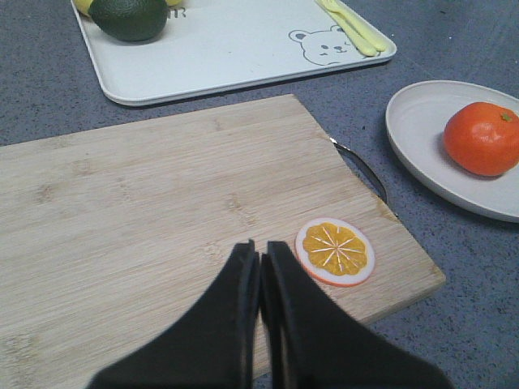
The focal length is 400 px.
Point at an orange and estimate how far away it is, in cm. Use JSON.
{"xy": [334, 251], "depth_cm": 29.1}
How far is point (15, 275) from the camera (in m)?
0.256
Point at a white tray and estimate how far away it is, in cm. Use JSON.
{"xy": [216, 44], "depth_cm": 50.6}
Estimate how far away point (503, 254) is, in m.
0.329
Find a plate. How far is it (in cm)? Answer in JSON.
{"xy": [418, 113], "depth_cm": 44.3}
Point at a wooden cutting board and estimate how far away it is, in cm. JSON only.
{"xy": [123, 218], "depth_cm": 29.6}
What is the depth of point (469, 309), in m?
0.292
